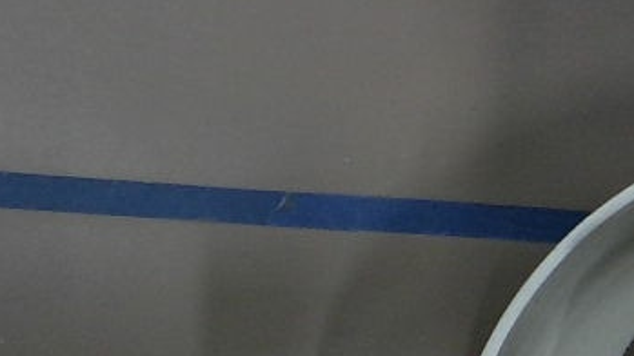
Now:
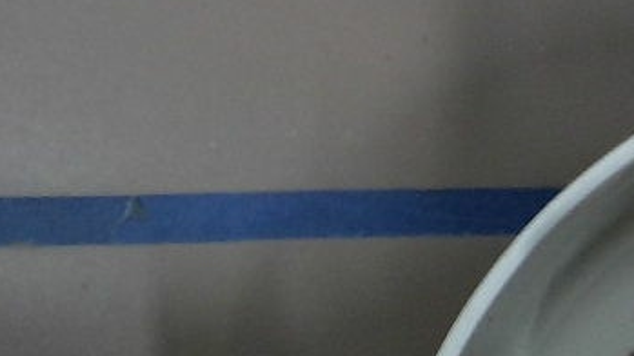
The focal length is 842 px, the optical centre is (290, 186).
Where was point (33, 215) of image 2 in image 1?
[216, 200]
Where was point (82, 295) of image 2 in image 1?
[244, 260]
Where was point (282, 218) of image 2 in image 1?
[390, 217]
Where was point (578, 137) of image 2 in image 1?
[606, 176]
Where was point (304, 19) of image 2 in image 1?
[419, 77]
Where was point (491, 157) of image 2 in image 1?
[543, 185]
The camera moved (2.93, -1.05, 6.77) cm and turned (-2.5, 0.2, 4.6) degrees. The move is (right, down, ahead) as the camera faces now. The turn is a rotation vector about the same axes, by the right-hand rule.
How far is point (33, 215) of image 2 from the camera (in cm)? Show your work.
Match in image 1: (216, 200)
Lens distortion: small
Corrected for the turn = (216, 200) rotated by (2.5, -0.2, -4.6) degrees = (213, 169)
Shift in x = 213 - 33 = 180 px
Pixels from centre = 213 - 290 = -77 px
Depth = (focal length * move right - pixels from centre * move ahead) / shift = (842 * 2.93 - (-77) * 6.77) / 180 = (2467.06 - (-521.29)) / 180 = 2988.35 / 180 = 16.6 cm
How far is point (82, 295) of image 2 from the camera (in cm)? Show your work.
Match in image 1: (244, 260)
Lens distortion: small
Corrected for the turn = (244, 260) rotated by (2.5, -0.2, -4.6) degrees = (246, 227)
Shift in x = 246 - 82 = 164 px
Pixels from centre = 246 - 290 = -44 px
Depth = (focal length * move right - pixels from centre * move ahead) / shift = (842 * 2.93 - (-44) * 6.77) / 164 = (2467.06 - (-297.88)) / 164 = 2764.94 / 164 = 16.9 cm
